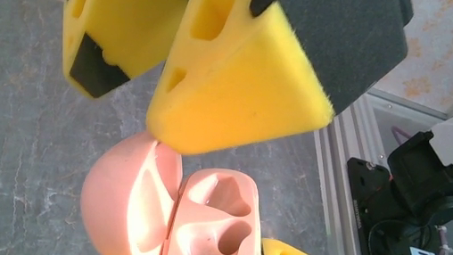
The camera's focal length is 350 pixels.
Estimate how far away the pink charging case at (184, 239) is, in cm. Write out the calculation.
Real size ~ 3.5 cm
Edges: (90, 239), (259, 239)
Apparent size = 259 - 90 = 169 px
Depth = focal length * real size / apparent size = 350 * 3.5 / 169 = 7.2 cm
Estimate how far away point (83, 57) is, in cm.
11.8
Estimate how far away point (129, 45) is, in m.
0.128
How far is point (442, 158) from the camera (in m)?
0.361
